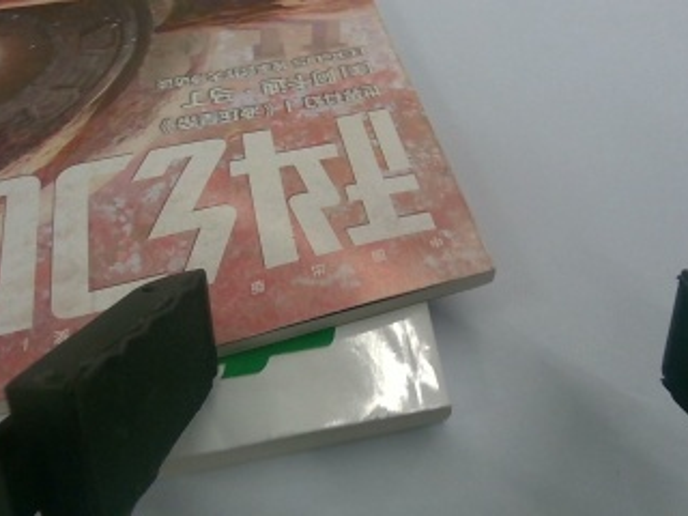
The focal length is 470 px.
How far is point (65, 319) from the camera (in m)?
0.091
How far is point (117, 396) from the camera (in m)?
0.059
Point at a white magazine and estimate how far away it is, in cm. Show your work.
Pixel: (362, 377)
Edge pixels: (284, 343), (308, 447)
Span in pixels = √((308 − 284)² + (447 − 343)²) = 107 px
Physical span ≈ 2.2 cm
Depth = focal length × physical span / span in pixels = 470 × 2.2 / 107 = 9.7 cm
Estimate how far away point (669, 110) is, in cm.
16.3
